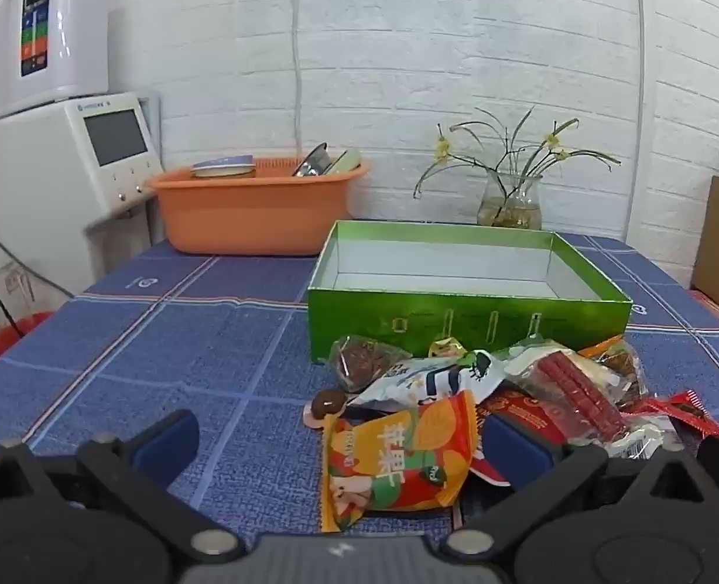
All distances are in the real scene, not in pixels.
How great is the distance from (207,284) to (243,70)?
467mm

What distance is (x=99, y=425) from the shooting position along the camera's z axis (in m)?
0.278

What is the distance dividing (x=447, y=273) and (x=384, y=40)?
459mm

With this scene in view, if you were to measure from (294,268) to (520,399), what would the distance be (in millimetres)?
376

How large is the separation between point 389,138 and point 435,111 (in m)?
0.101

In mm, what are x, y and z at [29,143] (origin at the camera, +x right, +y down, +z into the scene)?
(-578, -270, 574)

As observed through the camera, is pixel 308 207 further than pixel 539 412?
Yes

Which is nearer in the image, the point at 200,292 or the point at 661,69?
the point at 200,292

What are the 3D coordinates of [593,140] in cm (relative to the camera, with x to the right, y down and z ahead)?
(45.0, -29.4, 71.5)

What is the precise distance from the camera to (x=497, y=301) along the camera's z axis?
331 millimetres

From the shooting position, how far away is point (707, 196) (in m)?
0.709

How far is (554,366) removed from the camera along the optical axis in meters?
0.261

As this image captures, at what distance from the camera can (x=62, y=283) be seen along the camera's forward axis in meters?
0.686

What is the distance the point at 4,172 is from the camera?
0.598 meters

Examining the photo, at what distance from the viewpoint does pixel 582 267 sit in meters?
0.431

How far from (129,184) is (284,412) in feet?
1.948

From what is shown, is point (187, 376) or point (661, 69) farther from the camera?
point (661, 69)

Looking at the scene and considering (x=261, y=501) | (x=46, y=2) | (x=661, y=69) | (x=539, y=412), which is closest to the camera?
(x=261, y=501)

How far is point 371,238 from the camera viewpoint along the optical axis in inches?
21.00

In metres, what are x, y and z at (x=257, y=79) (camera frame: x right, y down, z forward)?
(-0.188, -0.404, 0.741)

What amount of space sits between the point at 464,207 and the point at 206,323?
54.9 cm

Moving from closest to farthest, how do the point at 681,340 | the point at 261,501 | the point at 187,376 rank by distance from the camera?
the point at 261,501 < the point at 187,376 < the point at 681,340

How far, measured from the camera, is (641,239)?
2.537ft
